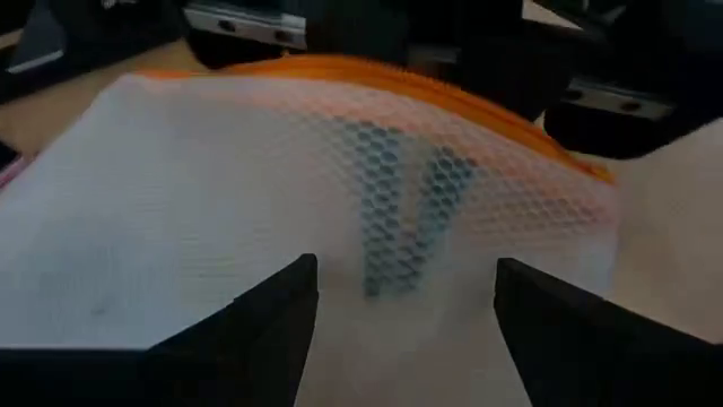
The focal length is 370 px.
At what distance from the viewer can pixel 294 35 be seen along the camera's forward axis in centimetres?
12.4

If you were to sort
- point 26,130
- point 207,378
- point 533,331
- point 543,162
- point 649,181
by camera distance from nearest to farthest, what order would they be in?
point 207,378, point 533,331, point 543,162, point 649,181, point 26,130

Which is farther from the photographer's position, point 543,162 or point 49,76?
point 49,76

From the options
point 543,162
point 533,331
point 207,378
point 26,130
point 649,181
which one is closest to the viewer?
point 207,378

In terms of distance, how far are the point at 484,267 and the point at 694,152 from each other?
167 millimetres

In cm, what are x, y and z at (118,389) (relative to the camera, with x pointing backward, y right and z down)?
(-3.5, -2.4, 1.7)

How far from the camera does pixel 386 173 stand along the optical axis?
0.340ft

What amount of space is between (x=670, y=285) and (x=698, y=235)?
0.032m

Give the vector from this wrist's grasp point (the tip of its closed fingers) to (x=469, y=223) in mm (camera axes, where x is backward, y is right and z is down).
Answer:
(0, 22, -14)

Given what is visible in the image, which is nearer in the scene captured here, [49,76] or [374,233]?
[374,233]

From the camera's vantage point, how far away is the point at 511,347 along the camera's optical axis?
0.090 meters

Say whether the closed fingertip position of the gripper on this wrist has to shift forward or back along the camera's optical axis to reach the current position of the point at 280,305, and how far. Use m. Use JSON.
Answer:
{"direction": "back", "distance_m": 0.038}

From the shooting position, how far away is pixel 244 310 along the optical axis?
6.9cm

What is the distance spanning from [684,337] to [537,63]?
0.255 feet

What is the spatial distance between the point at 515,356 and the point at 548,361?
0.54 inches

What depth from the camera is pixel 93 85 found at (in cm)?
33.8

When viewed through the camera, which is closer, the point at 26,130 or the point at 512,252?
the point at 512,252

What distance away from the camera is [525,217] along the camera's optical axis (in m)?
0.111

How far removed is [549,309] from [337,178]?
6.5 cm

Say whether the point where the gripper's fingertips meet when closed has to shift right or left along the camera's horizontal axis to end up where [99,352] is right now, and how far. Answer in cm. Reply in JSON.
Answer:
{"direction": "left", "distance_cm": 3.5}

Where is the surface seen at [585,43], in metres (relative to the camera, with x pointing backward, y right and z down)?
(-0.115, 0.070, -0.052)

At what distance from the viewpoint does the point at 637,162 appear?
7.79 inches

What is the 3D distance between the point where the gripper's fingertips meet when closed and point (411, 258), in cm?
0.7

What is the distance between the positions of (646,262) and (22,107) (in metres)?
0.489

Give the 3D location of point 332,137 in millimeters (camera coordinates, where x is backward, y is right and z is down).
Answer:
(-105, -9, -20)

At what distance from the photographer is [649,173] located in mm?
192

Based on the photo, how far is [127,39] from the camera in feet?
1.137
